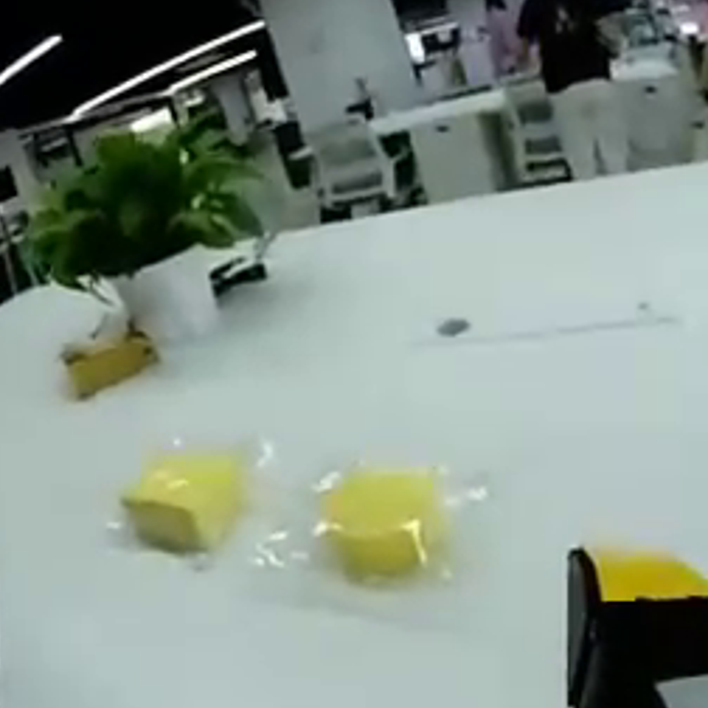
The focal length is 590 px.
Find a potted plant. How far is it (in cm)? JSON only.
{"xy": [127, 223], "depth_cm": 76.5}
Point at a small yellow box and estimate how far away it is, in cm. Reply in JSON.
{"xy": [383, 512], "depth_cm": 34.5}
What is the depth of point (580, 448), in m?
0.383
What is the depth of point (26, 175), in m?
5.608
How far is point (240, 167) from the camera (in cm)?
89.9
